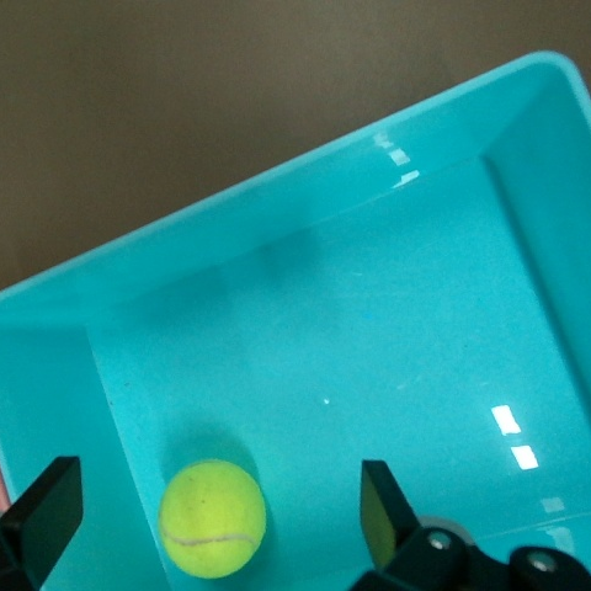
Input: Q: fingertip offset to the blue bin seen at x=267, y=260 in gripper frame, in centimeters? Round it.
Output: 2 to the right, 7 up, 16 forward
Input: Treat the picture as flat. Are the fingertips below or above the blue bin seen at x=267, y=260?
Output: below
